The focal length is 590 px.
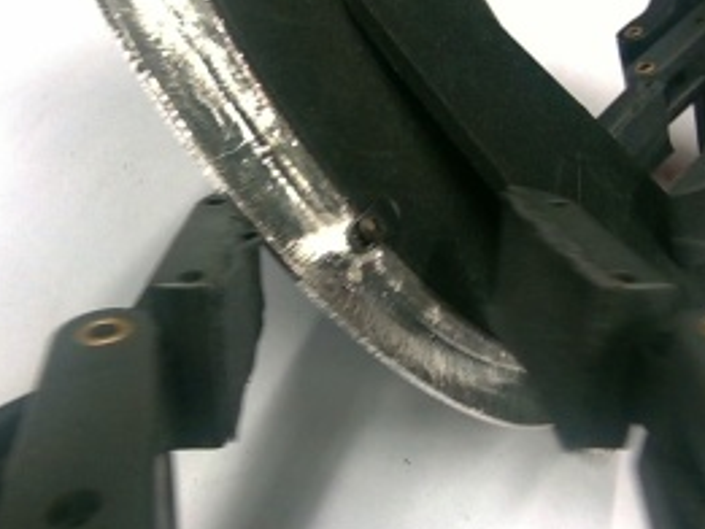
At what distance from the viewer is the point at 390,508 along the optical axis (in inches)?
4.90

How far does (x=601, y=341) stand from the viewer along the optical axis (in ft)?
0.27

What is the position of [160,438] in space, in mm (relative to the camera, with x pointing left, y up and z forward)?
(21, -19, 62)

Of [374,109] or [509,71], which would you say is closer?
[374,109]

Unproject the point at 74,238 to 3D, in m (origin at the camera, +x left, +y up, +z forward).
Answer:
(0.066, 0.006, 0.138)

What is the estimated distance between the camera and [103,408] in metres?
0.06

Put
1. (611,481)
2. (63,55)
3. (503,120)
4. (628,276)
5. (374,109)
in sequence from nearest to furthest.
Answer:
(628,276), (374,109), (503,120), (611,481), (63,55)

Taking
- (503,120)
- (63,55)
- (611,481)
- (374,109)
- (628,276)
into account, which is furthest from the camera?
(63,55)

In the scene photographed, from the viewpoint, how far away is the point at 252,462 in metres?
0.12

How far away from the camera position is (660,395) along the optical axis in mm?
75

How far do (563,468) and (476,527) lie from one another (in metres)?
0.03

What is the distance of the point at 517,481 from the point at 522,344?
0.05 meters

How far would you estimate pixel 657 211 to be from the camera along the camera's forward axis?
156 mm

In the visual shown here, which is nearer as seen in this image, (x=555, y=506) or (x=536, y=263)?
(x=536, y=263)

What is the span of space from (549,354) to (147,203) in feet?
0.35

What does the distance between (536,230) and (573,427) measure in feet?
0.10

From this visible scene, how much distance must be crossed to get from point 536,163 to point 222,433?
86 mm

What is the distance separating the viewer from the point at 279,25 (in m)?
0.09

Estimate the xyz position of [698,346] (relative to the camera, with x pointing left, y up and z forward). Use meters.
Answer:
(-0.042, -0.010, 0.072)

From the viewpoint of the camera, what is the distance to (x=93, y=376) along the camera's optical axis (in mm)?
67

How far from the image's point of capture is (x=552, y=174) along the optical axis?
0.427 ft

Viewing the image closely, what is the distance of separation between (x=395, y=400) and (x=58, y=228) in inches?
3.57

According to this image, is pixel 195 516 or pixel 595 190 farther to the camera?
pixel 595 190
